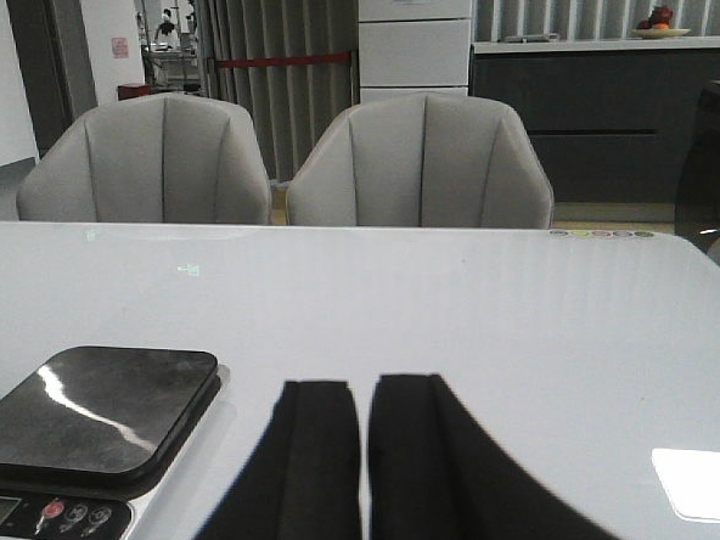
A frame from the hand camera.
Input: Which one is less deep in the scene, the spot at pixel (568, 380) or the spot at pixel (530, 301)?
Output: spot at pixel (568, 380)
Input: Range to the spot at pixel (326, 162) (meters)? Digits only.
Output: 1.126
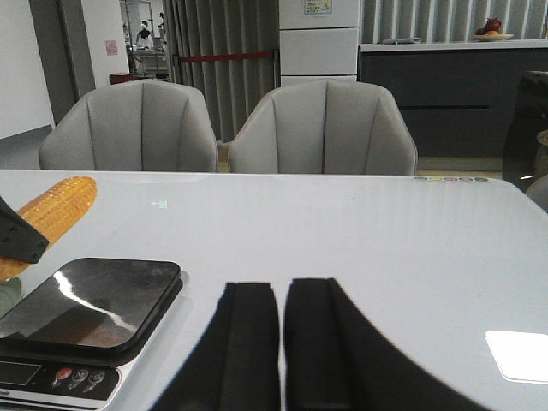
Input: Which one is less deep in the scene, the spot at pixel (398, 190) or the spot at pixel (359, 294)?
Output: spot at pixel (359, 294)
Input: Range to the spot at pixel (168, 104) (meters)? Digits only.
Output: 1.196
